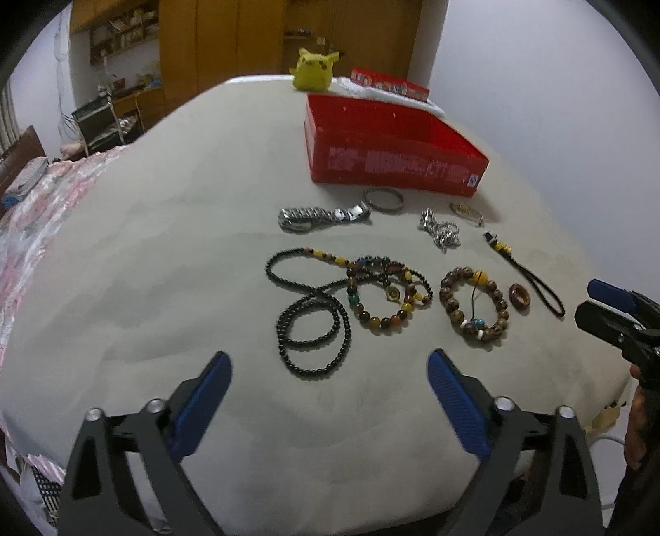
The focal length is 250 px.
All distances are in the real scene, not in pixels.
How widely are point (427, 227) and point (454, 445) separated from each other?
0.210 meters

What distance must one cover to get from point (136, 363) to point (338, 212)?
22.5 cm

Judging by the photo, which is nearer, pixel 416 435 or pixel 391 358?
pixel 416 435

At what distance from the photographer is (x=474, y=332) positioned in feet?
0.564

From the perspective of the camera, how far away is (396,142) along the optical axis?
9.85 inches

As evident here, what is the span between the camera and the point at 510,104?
88.8cm

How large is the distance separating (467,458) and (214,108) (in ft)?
2.571

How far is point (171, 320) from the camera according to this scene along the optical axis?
0.520 ft

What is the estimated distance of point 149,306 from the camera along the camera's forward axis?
16.2 cm

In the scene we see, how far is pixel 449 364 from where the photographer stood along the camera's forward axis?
0.094m

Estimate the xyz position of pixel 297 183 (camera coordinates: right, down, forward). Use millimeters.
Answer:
(-38, -114, 280)

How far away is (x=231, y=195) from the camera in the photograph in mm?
256

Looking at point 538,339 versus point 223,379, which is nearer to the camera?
point 223,379

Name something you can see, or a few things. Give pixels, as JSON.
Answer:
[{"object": "black bead necklace", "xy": [312, 316]}, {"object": "silver chain", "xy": [439, 231]}, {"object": "thin bangle", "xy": [383, 200]}, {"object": "metal watch band", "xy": [317, 217]}, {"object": "colourful bead bracelets", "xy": [388, 292]}]

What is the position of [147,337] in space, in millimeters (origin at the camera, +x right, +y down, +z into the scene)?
(-134, 42, 147)

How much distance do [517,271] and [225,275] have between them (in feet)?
0.997

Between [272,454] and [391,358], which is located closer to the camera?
[272,454]

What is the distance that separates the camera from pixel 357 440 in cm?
12.7
